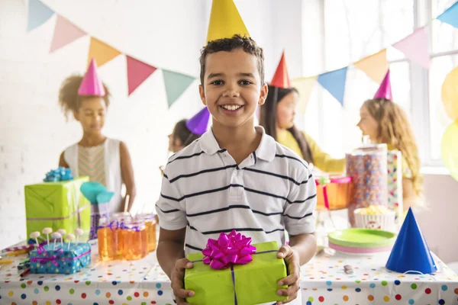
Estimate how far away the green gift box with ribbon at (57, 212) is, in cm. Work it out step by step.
Edge pixels: (25, 206), (90, 206)
Real span ≈ 18.0 cm
Apparent span = 90 - 25 = 65 px
Focal length ≈ 410 px
Depth = focal length · real span / apparent span = 410 · 18.0 / 65 = 113.5 cm
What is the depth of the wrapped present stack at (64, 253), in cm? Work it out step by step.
Edge pixels: (29, 252), (91, 252)
Real span ≈ 14.4 cm
Apparent span = 91 - 29 = 62 px
Depth = focal length · real span / apparent span = 410 · 14.4 / 62 = 95.2 cm
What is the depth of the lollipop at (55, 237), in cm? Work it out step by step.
Edge pixels: (55, 231), (57, 248)
Real span ≈ 4.1 cm
Apparent span = √((57 - 55)² + (248 - 231)²) = 17 px
Depth = focal length · real span / apparent span = 410 · 4.1 / 17 = 98.9 cm
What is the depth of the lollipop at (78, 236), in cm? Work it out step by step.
Edge pixels: (76, 228), (77, 243)
Real span ≈ 3.6 cm
Apparent span = √((77 - 76)² + (243 - 228)²) = 15 px
Depth = focal length · real span / apparent span = 410 · 3.6 / 15 = 98.4 cm
